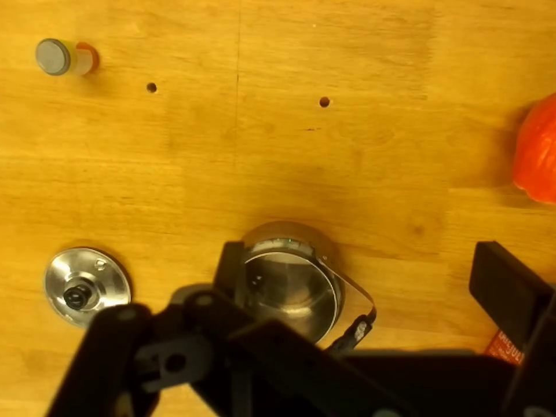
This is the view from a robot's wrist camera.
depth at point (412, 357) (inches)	4
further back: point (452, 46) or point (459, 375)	point (452, 46)
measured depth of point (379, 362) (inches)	4
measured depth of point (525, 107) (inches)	14
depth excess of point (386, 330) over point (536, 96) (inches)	3
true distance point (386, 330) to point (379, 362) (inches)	14
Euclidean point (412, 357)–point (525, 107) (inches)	13
